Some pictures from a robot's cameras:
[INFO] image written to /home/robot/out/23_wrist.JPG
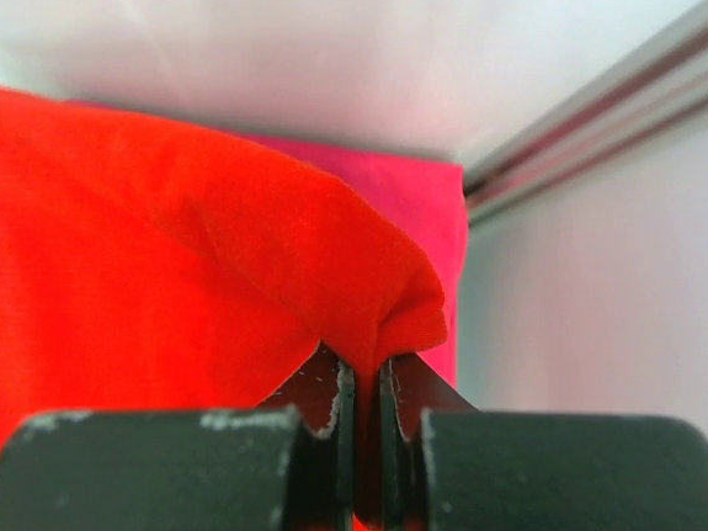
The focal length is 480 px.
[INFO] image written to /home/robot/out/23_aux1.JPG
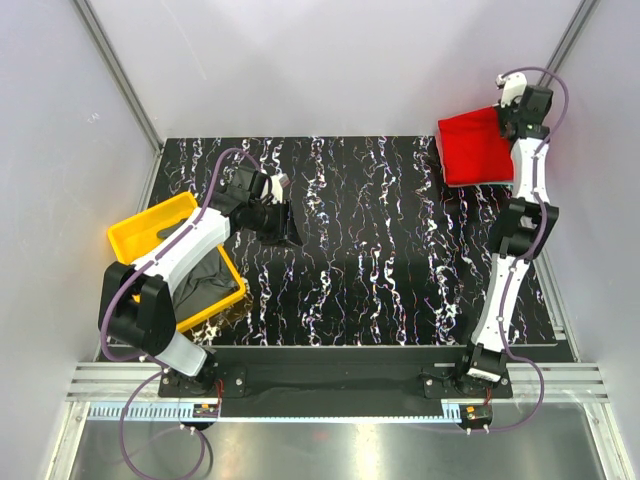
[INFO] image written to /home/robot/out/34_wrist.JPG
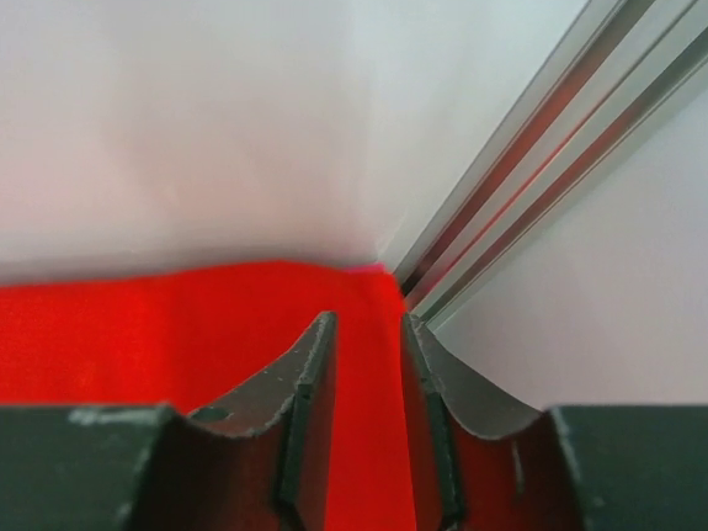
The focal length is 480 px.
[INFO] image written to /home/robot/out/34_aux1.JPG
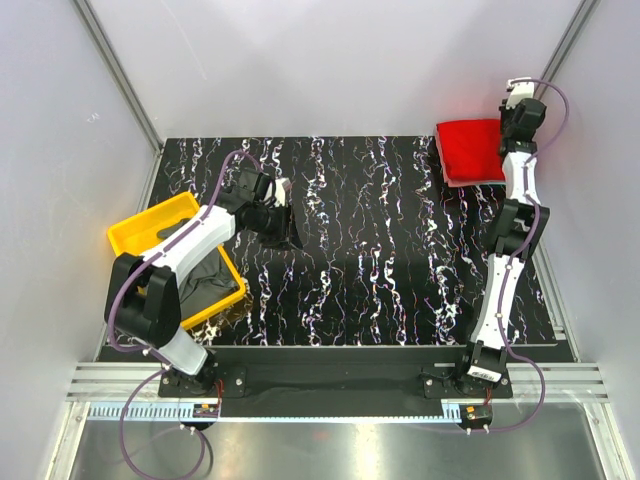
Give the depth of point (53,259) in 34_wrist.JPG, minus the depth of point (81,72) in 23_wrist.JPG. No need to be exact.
-3 centimeters
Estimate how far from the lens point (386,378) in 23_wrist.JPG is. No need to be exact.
9 centimeters
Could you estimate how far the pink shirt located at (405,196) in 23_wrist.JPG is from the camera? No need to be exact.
28 centimeters
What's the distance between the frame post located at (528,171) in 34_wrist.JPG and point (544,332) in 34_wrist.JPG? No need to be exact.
7 centimeters
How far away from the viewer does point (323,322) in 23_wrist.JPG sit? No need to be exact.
12 centimeters
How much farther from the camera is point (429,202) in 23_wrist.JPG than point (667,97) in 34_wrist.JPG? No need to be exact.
15 centimeters
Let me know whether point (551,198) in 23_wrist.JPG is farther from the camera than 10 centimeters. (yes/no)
Yes
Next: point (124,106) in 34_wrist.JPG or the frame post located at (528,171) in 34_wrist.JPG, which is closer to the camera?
Point (124,106) in 34_wrist.JPG
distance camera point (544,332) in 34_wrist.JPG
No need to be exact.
19 centimeters
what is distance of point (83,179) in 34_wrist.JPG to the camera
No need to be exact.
16 centimeters
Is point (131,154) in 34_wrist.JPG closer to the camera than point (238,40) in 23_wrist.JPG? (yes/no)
Yes
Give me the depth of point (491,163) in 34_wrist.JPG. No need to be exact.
19 centimeters
